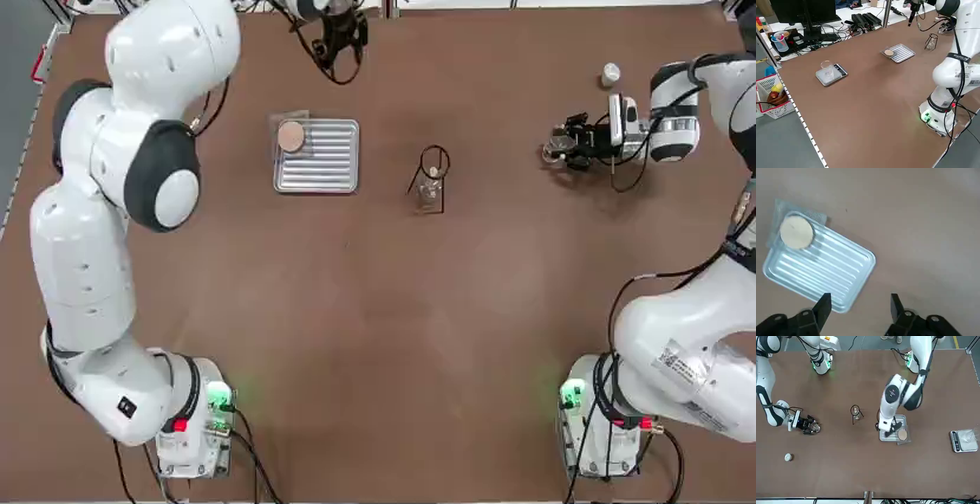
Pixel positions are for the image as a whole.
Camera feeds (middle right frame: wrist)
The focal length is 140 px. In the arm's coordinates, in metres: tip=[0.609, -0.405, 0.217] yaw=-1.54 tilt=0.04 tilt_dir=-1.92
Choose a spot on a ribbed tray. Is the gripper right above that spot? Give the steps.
Ribbed tray: at (823, 266)
Spot straight below the gripper: (863, 261)
Offset right in the picture ≈ -0.112 m
Offset up in the picture ≈ -0.013 m
Picture right, in the arm's axes = (cos(yaw), sin(yaw)) = (cos(-1.54), sin(-1.54)) = (0.031, -1.000)
Picture up, in the arm's axes = (-sin(yaw), cos(yaw)) = (1.000, 0.031)
Move = offset right × picture right + offset up × picture up = -0.112 × (0.031, -1.000) + (-0.013) × (1.000, 0.031) = (-0.016, 0.112) m
Target = tip + move = (0.609, -0.405) + (-0.016, 0.112) = (0.593, -0.293) m
Distance to move = √((-0.016)² + 0.112²) = 0.113 m
Lined up (within 0.02 m)? 0.113 ≥ 0.02, so no
